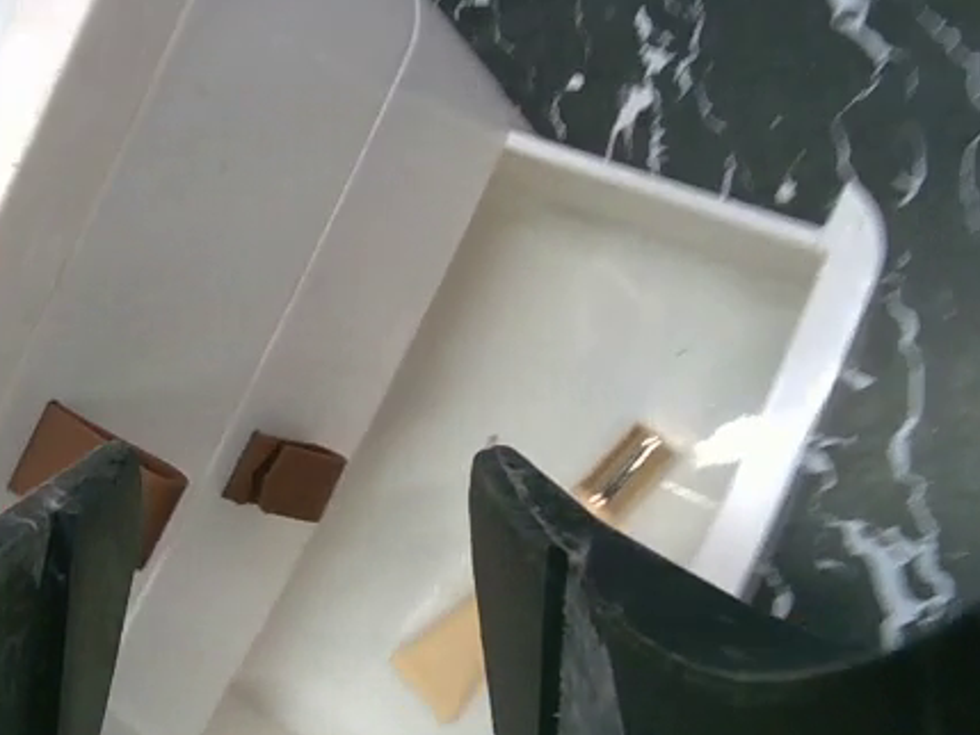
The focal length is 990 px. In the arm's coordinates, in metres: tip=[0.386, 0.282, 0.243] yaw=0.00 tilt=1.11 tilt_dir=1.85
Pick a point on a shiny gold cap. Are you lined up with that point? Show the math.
Shiny gold cap: pixel (622, 478)
Spot straight below the gripper: (640, 493)
Gap right in the picture ≈ -0.005 m
Gap up in the picture ≈ 0.005 m
Picture right, in the arm's axes = (cos(yaw), sin(yaw)) = (cos(0.00), sin(0.00)) = (1.000, 0.000)
Picture up, in the arm's axes = (-sin(yaw), cos(yaw)) = (0.000, 1.000)
Move = gap right × picture right + gap up × picture up = -0.005 × (1.000, 0.000) + 0.005 × (0.000, 1.000) = (-0.005, 0.005) m
New position = tip + move = (0.386, 0.282) + (-0.005, 0.005) = (0.381, 0.287) m
Length of the move = √((-0.005)² + 0.005²) = 0.007 m
Lined up (within 0.02 m)? 0.007 < 0.02, so yes
